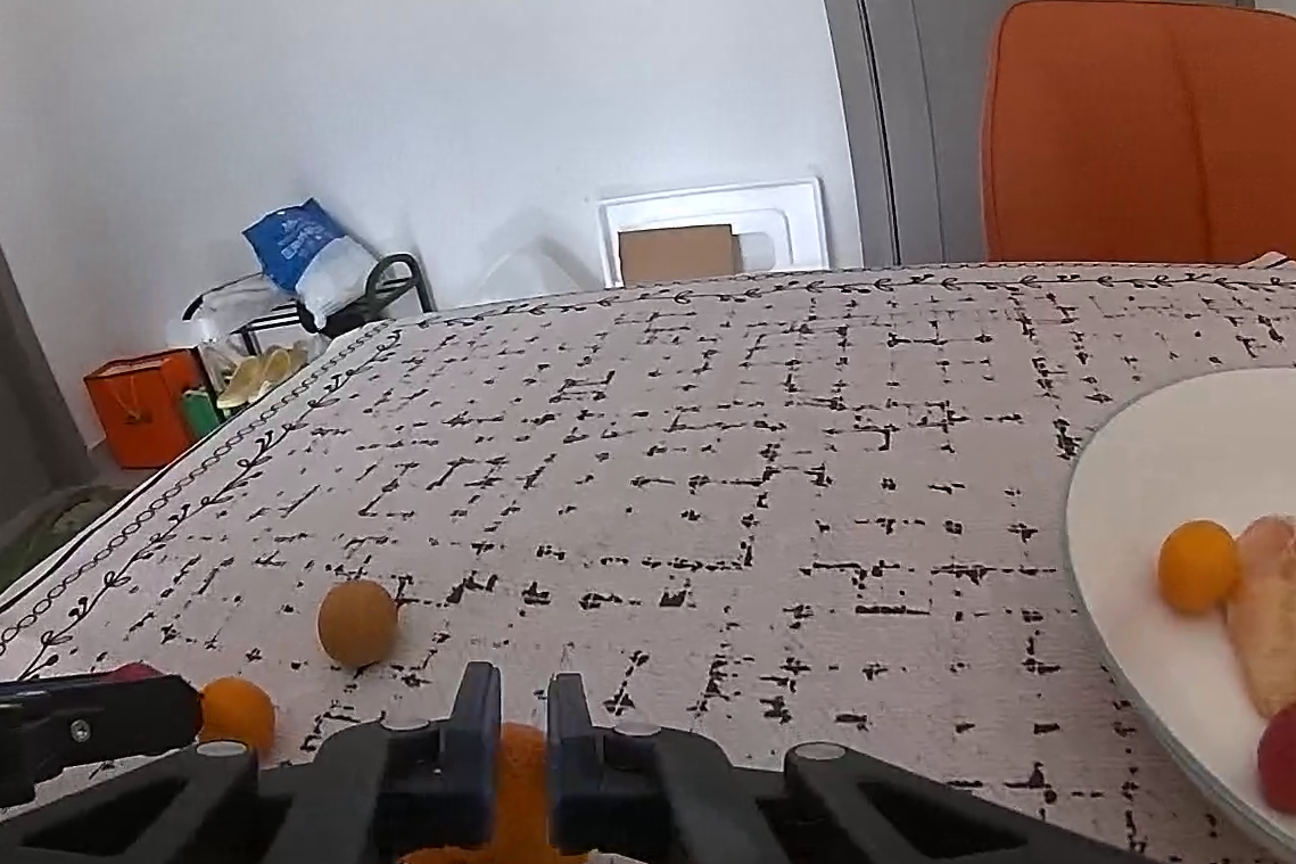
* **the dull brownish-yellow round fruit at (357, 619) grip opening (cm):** 2.5
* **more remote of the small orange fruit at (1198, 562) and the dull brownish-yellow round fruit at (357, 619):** dull brownish-yellow round fruit
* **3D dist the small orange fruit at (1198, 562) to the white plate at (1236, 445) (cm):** 6.3
